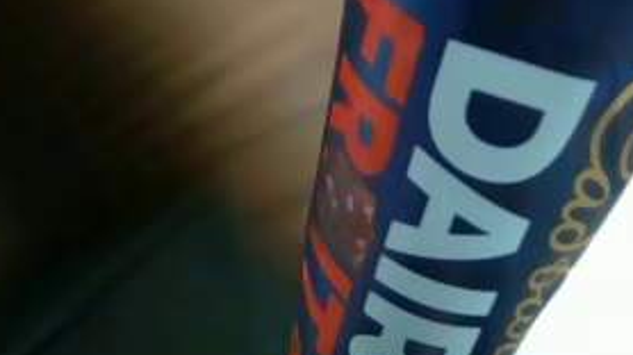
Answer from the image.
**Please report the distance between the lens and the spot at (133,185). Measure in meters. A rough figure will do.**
Somewhere near 0.19 meters.

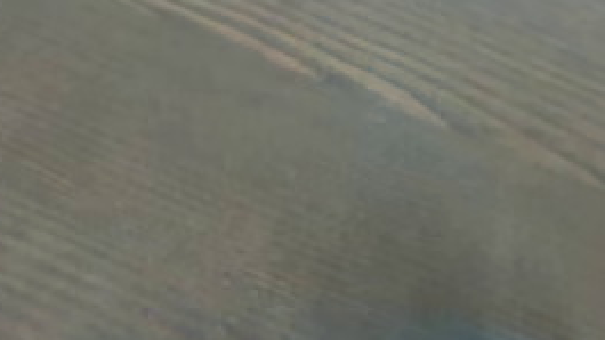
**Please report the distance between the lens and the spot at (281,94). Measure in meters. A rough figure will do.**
Somewhere near 0.32 meters.

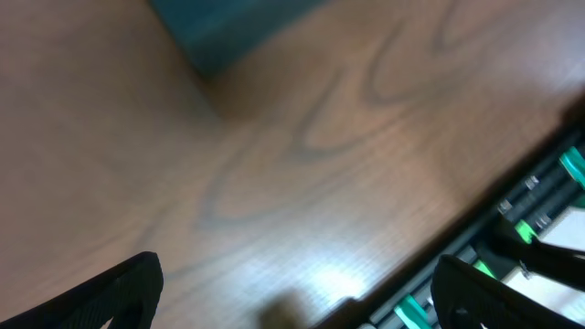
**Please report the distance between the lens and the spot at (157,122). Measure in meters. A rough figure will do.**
Somewhere near 0.29 meters.

